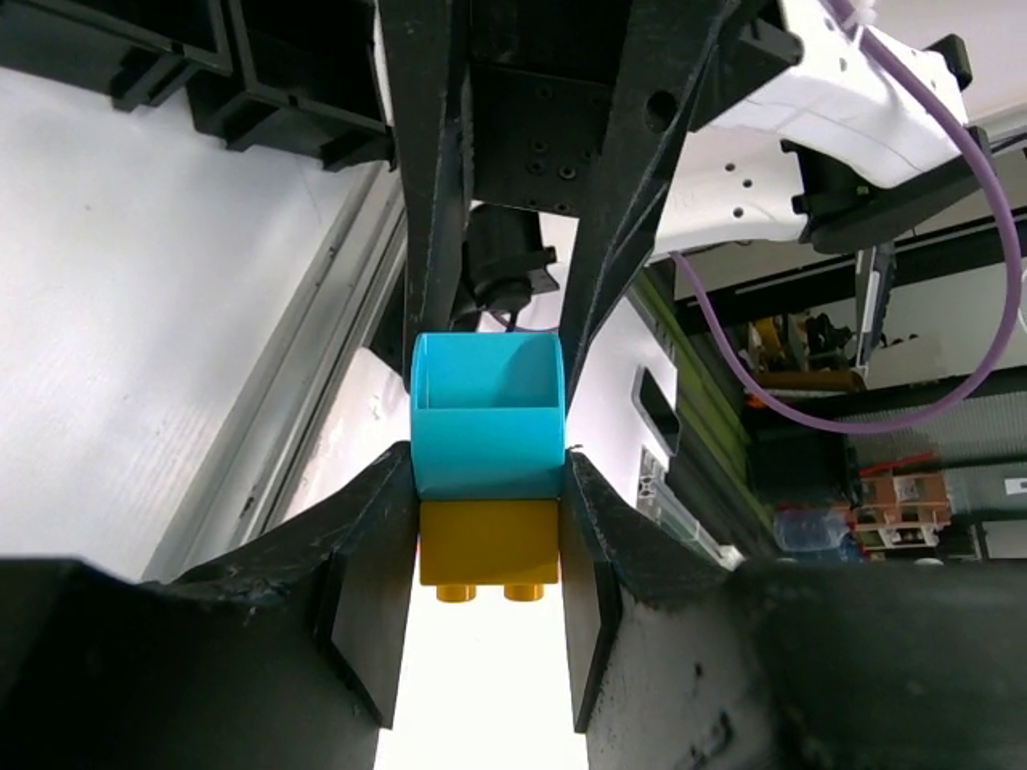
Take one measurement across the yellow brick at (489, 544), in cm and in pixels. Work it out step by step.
True span: about 1.8 cm
Opposite edges: (489, 501), (489, 584)
Span in pixels = 584 - 501 = 83 px
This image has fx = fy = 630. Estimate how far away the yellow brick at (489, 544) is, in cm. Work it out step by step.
Distance = focal length * true span / span in pixels = 630 * 1.8 / 83 = 13.7 cm
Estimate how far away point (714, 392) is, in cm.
395.3
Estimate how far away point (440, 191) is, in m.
0.159
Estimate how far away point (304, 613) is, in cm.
7.1
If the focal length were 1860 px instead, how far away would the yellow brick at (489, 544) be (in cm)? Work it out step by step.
Distance = focal length * true span / span in pixels = 1860 * 1.8 / 83 = 40.3 cm
